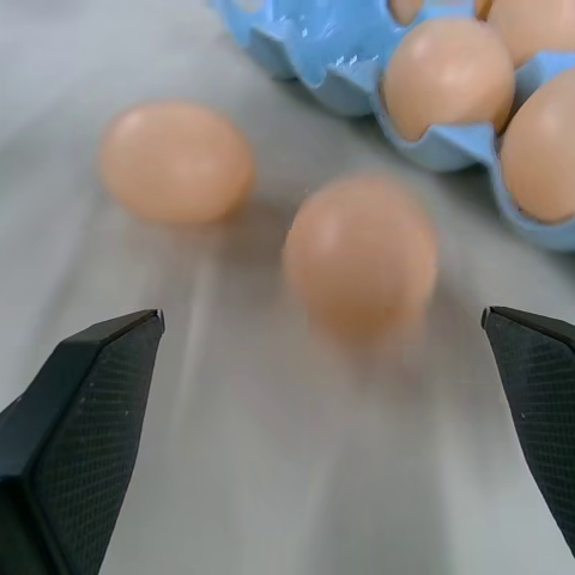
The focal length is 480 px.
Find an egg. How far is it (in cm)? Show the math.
Location: (176, 161)
Opposite edges: (100, 158), (253, 166)
Size in the image = sqrt((253 - 100)**2 + (166 - 158)**2) = 153 px
Actual size ~ 4.7 cm
Depth = focal length * actual size / size in the image = 480 * 4.7 / 153 = 14.7 cm
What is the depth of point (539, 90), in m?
0.12
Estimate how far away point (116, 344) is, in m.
0.08
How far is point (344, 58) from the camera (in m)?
0.20
